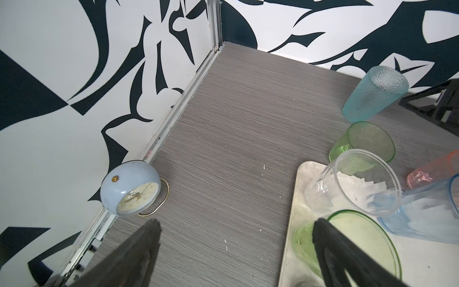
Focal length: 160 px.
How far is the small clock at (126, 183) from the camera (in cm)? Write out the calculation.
True size ≈ 8.8 cm
Opposite edges: (114, 168), (145, 208)
Size in pixels = √((145 − 114)² + (208 − 168)²) = 51 px
Distance from the camera = focal length × true size ÷ size in pixels = 160 × 8.8 ÷ 51 = 27.6 cm
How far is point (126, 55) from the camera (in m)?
0.304
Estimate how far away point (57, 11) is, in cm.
20.4
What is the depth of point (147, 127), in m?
0.415
